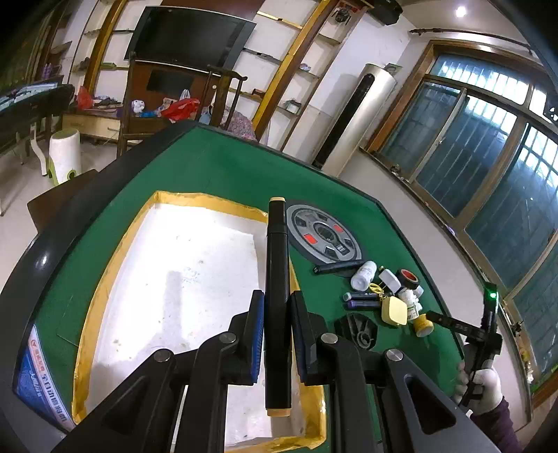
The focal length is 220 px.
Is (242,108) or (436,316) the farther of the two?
(242,108)

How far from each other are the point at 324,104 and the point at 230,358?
2.502 m

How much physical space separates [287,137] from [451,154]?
1605mm

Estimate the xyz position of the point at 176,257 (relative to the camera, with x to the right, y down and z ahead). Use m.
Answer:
(-0.117, 0.020, 0.232)

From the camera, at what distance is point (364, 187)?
1.907m

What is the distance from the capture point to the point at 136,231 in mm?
210

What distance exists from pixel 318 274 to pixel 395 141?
214.4 cm

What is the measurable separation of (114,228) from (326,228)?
1.322 feet

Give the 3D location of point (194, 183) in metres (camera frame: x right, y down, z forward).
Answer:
(-0.152, -0.103, 0.366)

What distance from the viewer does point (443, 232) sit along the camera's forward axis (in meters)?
1.093

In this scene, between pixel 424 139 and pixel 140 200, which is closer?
pixel 140 200

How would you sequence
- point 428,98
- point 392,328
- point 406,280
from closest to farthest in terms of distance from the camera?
point 392,328, point 406,280, point 428,98

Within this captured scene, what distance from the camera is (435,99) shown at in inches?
51.57

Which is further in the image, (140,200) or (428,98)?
(428,98)

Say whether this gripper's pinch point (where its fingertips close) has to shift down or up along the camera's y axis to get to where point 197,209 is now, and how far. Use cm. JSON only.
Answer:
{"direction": "up", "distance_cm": 7.6}

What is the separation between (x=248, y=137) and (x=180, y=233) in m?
1.921

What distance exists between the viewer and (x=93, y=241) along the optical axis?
18.6cm

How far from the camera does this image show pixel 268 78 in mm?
1729

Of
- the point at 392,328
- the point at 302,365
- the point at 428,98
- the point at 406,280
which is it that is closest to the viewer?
the point at 302,365

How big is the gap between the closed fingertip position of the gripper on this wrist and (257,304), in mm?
26

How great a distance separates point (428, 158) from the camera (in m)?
1.389

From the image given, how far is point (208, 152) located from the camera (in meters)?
0.497

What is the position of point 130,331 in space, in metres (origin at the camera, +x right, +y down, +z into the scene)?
(-0.131, 0.082, 0.146)

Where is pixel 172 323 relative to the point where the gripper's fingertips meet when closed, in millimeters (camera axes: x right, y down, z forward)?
(-99, 45, 46)

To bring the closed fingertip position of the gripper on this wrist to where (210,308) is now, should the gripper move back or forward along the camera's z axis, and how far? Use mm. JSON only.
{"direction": "forward", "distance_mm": 78}

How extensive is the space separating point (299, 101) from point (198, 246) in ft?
7.270

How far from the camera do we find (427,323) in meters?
0.315
